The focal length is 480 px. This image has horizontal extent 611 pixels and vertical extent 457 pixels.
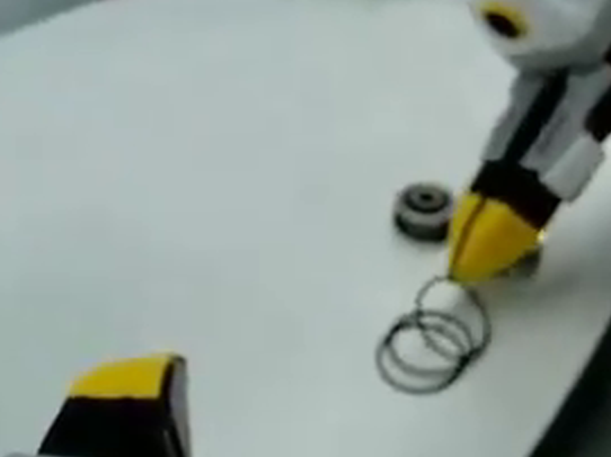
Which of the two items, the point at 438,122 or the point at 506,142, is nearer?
the point at 506,142

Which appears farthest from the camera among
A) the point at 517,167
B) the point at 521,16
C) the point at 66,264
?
the point at 66,264

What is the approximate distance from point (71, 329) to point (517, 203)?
0.877ft

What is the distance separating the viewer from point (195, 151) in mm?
415

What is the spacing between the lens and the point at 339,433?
0.211 meters

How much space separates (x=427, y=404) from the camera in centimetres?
21.5

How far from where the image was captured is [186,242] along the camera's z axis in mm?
326

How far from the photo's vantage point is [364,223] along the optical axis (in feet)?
1.056

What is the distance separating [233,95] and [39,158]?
8.71 inches

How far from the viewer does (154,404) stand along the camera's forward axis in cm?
9.5

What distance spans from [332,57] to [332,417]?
1.500 feet

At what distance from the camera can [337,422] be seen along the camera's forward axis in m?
0.216

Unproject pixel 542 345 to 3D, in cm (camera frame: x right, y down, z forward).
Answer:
(12.0, 6.7, 22.7)

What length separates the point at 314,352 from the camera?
248 mm

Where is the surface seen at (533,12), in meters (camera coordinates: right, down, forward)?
(0.105, -0.100, 0.189)

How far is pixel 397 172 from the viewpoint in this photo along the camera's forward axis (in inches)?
14.30

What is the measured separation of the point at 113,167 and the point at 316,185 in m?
0.190

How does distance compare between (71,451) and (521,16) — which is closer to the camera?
(71,451)

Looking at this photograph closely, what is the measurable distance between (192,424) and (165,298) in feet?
0.292

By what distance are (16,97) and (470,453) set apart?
66.4 centimetres

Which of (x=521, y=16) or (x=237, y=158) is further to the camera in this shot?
(x=237, y=158)

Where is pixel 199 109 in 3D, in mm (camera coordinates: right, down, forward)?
(-112, -118, 478)

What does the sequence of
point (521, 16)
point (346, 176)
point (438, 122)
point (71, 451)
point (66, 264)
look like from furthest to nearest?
point (438, 122) → point (346, 176) → point (66, 264) → point (521, 16) → point (71, 451)
